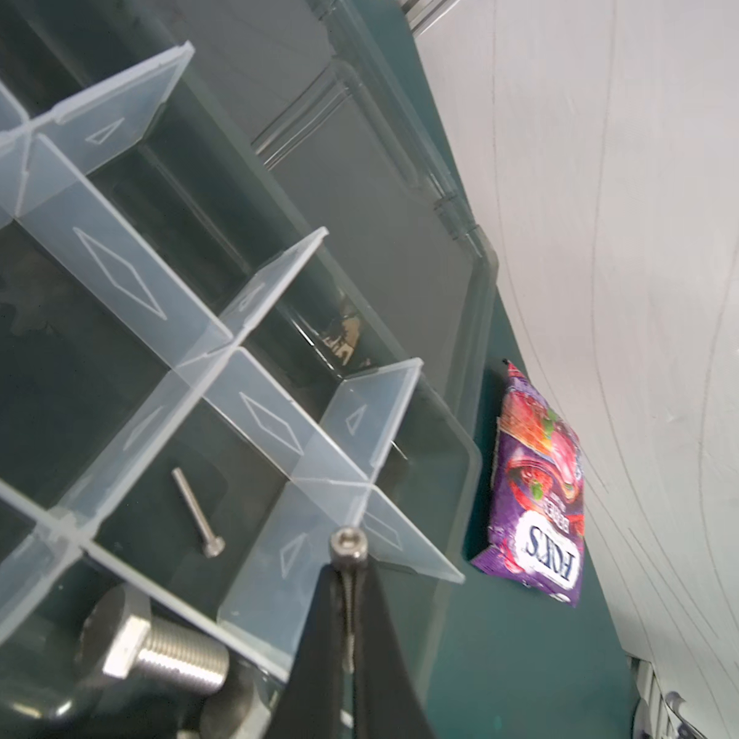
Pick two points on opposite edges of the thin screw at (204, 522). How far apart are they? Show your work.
Physical size ≈ 3.3 cm
Edges: (183, 471), (217, 555)
Size in the image = √((217 - 183)² + (555 - 471)²) = 91 px
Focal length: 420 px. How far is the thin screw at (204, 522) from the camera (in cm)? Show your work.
Distance = focal length × physical size / size in the image = 420 × 3.3 / 91 = 15.2 cm
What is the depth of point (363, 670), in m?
0.07
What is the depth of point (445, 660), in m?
0.24
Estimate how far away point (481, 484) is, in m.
0.30
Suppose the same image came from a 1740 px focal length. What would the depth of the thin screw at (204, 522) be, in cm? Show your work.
Distance = focal length × physical size / size in the image = 1740 × 3.3 / 91 = 63.1 cm
